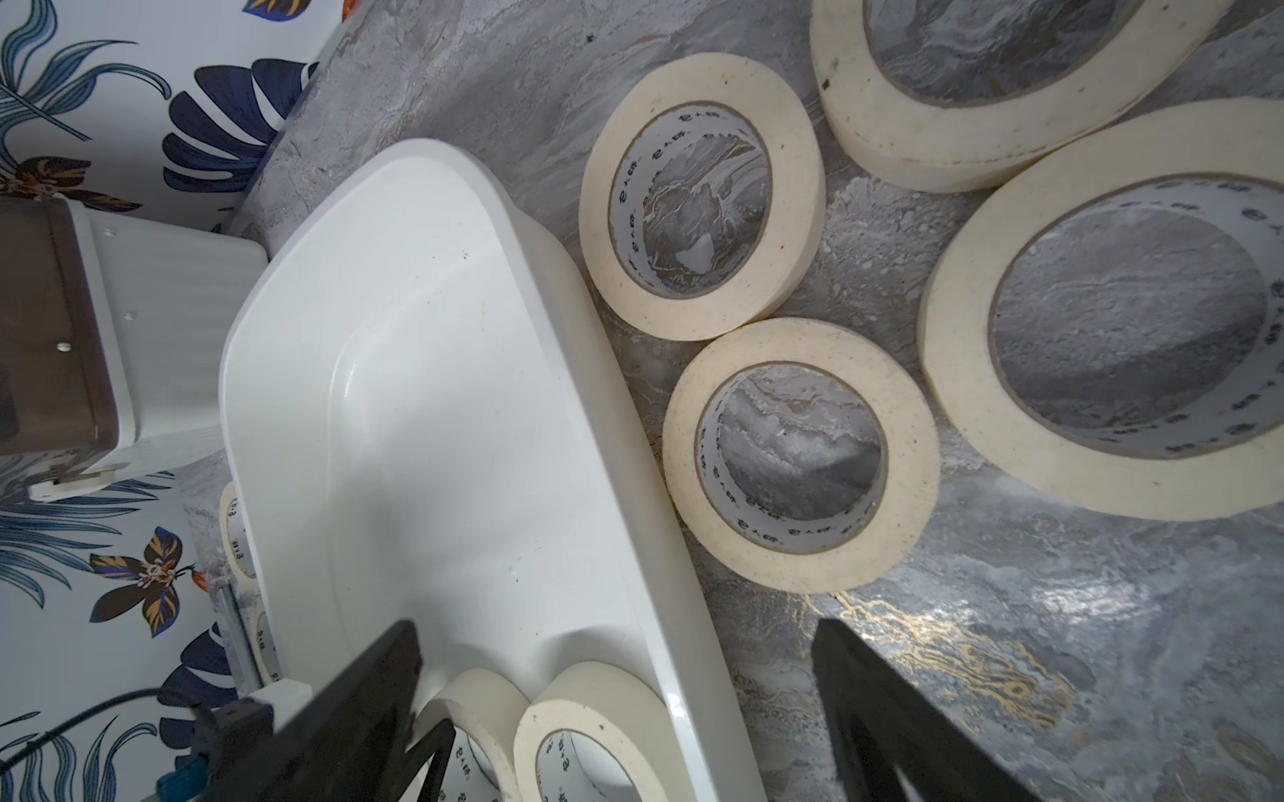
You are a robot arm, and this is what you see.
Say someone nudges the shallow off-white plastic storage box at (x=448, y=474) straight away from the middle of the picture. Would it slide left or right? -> left
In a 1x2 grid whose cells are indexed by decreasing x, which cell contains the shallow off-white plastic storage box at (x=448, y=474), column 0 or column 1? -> column 1
